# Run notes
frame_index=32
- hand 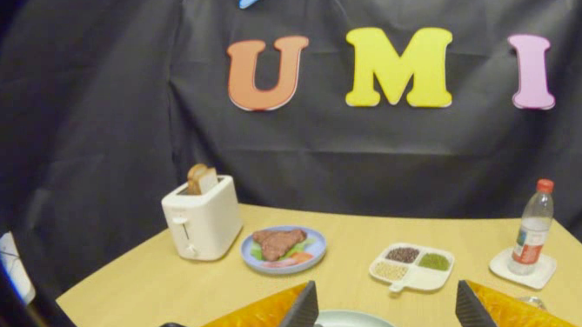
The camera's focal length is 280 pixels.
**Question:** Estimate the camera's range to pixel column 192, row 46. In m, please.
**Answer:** 1.008

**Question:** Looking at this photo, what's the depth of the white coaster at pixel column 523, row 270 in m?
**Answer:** 0.356

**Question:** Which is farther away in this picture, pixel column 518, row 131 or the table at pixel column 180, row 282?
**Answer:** pixel column 518, row 131

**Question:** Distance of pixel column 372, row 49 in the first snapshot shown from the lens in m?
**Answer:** 0.835

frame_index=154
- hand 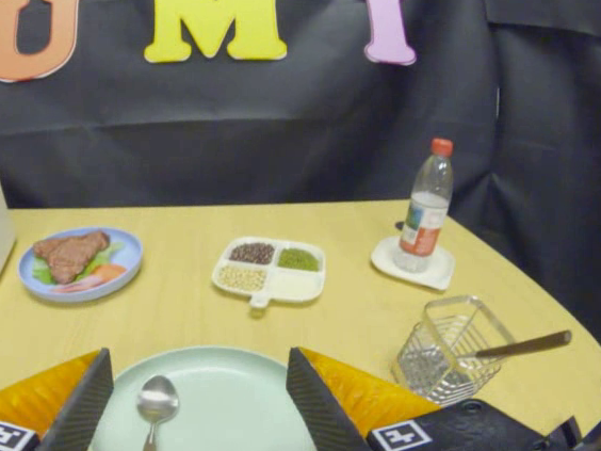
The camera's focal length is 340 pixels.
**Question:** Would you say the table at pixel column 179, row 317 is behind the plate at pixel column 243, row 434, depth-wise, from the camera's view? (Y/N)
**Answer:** Y

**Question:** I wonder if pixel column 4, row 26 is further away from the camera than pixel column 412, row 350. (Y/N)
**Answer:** Y

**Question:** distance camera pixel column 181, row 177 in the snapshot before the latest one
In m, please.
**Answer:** 1.101

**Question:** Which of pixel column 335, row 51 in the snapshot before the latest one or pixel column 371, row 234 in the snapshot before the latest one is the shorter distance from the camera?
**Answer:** pixel column 371, row 234 in the snapshot before the latest one

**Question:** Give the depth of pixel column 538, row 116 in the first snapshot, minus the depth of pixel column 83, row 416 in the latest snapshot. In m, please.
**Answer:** 0.557

